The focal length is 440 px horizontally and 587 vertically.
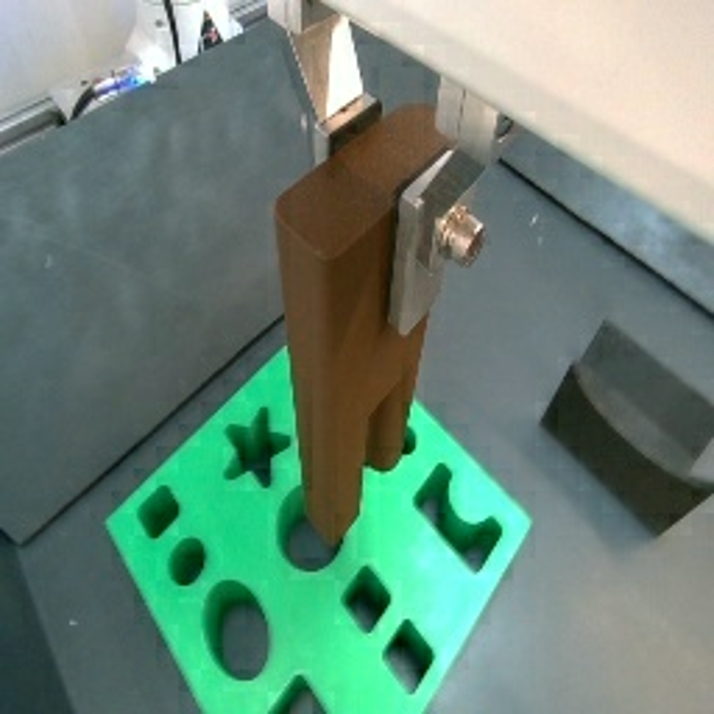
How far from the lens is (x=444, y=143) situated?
132 millimetres

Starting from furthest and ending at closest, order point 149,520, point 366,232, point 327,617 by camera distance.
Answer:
1. point 149,520
2. point 327,617
3. point 366,232

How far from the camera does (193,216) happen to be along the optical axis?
423mm

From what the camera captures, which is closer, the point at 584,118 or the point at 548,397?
the point at 584,118

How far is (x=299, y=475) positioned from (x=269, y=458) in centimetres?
6.9

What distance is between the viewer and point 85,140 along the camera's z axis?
0.371 meters

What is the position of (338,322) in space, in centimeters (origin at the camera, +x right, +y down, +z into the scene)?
(-0.3, -0.8, 12.1)

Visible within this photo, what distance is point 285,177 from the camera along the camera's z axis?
0.472 m

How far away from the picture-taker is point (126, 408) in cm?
40.1

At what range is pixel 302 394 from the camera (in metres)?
0.151

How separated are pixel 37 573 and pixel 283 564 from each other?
0.217 metres

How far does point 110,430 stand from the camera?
1.294ft

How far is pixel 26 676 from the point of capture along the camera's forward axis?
301 mm

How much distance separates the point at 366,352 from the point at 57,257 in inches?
13.45

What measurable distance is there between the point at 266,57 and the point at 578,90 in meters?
0.454

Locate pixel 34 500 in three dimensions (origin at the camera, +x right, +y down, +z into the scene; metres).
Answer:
(-0.266, 0.090, 0.367)

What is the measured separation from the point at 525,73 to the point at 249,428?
329 millimetres

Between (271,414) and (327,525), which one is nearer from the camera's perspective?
(327,525)

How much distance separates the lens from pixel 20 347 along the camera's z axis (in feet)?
1.161

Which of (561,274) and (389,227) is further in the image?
(561,274)

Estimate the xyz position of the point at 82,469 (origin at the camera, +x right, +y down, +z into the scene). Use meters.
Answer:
(-0.236, 0.073, 0.385)

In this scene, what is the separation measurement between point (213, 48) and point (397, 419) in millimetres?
367

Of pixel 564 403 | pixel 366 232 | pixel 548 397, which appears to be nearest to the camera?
pixel 366 232
